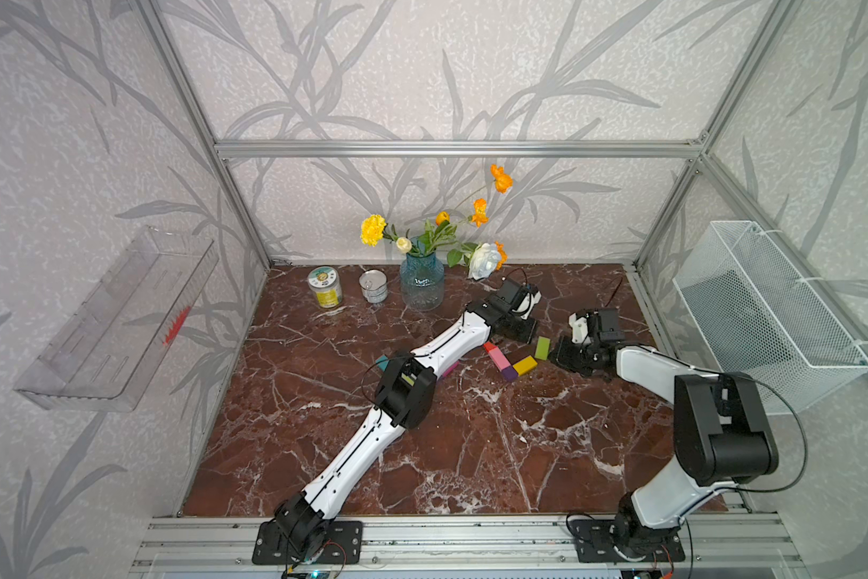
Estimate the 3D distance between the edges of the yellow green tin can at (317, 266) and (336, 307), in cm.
12.4
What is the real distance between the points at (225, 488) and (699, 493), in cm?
85.7
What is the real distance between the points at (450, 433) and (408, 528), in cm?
20.7
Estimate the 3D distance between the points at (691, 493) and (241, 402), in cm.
91.3
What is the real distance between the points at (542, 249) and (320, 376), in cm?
76.9
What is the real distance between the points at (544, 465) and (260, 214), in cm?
99.2
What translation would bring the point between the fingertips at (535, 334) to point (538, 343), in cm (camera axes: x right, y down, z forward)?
0.7, 2.5, -0.4
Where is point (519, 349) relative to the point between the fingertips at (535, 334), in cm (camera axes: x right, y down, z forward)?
-4.4, 4.1, 0.0
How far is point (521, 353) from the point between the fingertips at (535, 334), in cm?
6.3
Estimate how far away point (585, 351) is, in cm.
82.5
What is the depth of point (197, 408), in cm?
93.0
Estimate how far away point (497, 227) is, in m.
1.181
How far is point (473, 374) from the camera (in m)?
0.995
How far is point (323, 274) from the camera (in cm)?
108.7
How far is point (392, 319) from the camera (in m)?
1.101
